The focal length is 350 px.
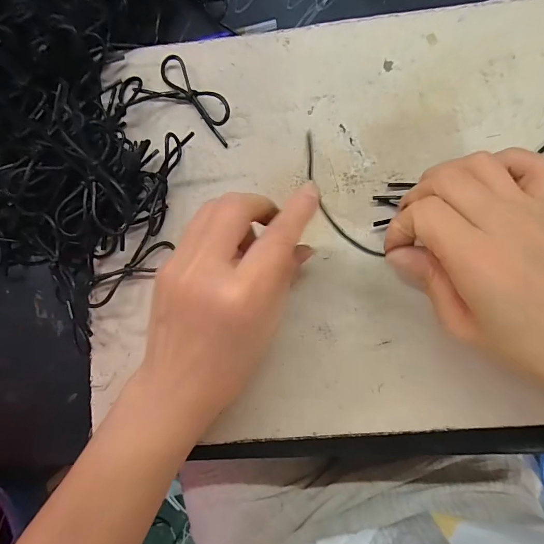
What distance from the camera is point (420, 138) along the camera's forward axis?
0.250 meters

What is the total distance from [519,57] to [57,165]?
1.077 ft

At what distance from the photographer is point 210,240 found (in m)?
0.167

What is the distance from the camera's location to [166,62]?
0.267 metres

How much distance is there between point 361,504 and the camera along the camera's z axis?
0.314m

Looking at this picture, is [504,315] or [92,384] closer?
[504,315]

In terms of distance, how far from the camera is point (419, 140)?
250 mm

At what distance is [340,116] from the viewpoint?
0.256m

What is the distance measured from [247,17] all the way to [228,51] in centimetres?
5.6

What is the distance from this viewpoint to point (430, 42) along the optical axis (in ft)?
0.839

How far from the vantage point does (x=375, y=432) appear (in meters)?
0.233

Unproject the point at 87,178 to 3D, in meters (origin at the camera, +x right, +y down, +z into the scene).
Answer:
(-0.119, -0.060, 0.227)

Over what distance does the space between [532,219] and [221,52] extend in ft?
0.783

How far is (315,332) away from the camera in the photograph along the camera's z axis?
24.1 centimetres

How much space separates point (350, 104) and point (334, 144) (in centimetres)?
3.3

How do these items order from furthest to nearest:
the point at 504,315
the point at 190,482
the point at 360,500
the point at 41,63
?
the point at 190,482 > the point at 360,500 > the point at 41,63 > the point at 504,315

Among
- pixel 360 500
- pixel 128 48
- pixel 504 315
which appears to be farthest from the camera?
pixel 360 500

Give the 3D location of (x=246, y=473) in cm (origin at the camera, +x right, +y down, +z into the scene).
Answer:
(-2.4, 19.4, 33.8)

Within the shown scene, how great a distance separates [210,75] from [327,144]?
10.4 centimetres

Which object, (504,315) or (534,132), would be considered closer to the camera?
(504,315)

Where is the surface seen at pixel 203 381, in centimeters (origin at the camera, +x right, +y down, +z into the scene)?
(-3.4, 5.4, 17.5)

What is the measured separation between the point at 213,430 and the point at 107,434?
7.2 centimetres

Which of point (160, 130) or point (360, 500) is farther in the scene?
point (360, 500)
